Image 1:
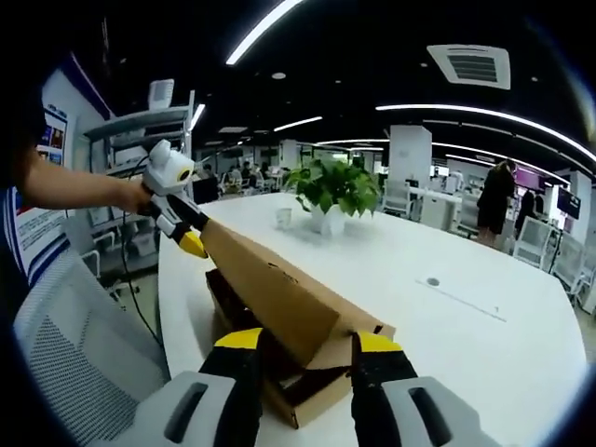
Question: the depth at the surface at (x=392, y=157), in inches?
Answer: Close to 191.1 inches.

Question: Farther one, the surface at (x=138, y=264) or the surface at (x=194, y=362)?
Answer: The more distant is the surface at (x=138, y=264).

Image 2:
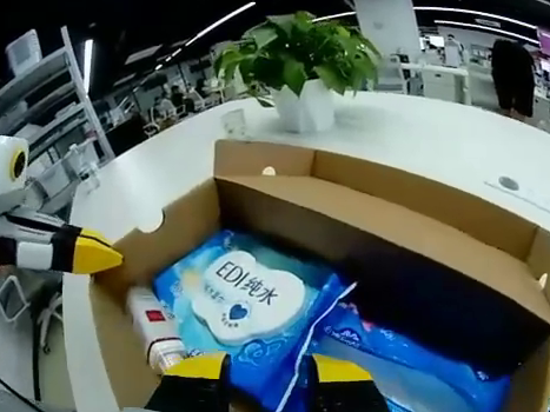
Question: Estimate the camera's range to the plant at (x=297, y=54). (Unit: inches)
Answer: Estimated at 17.3 inches.

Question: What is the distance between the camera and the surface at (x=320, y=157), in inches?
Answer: Looks like 12.8 inches.

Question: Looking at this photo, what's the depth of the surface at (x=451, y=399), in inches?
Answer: Close to 2.6 inches.

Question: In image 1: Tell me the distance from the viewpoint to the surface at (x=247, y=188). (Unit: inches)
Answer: About 210.6 inches from the camera.

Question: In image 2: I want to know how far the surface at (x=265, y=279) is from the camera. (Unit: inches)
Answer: It's 7.2 inches away.

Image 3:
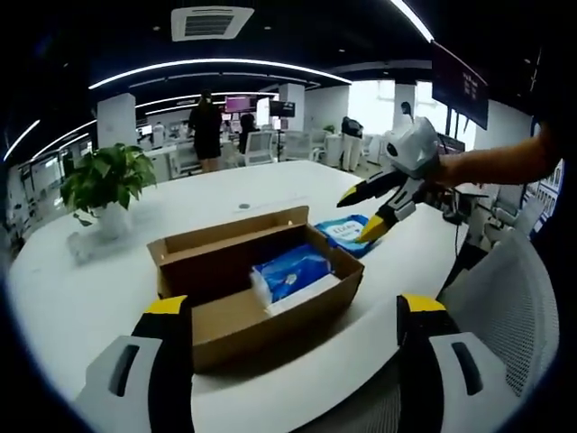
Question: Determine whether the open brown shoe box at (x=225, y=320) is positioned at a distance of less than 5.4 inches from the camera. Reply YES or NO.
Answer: NO

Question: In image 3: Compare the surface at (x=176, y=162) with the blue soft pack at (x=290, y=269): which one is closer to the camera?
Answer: The blue soft pack at (x=290, y=269) is nearer.

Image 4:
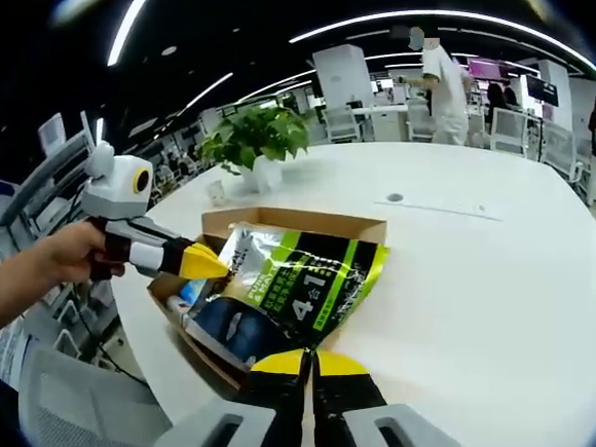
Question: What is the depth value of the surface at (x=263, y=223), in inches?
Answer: The depth is 19.5 inches.

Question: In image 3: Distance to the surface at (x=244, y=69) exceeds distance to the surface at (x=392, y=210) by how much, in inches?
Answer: The gap is 156.6 inches.

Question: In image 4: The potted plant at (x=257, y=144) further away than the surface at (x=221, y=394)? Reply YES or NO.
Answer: YES

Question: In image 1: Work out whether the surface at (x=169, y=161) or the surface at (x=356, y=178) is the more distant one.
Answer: The surface at (x=356, y=178) is more distant.

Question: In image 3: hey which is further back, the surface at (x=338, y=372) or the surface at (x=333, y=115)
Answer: It's the surface at (x=333, y=115).

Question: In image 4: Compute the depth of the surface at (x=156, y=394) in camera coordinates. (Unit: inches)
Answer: Somewhere near 7.9 inches.

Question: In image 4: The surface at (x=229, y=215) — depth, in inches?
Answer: Approximately 17.5 inches.

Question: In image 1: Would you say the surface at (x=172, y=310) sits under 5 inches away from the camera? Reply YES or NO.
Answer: NO

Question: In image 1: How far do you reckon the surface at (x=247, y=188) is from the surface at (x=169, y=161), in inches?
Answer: About 216.5 inches apart.

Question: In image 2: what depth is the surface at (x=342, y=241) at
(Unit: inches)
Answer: Approximately 5.7 inches.

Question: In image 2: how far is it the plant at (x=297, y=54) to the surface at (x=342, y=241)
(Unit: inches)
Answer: About 17.5 inches, straight-line.

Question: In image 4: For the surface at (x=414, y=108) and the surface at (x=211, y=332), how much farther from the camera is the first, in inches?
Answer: Around 87.5 inches, I think.

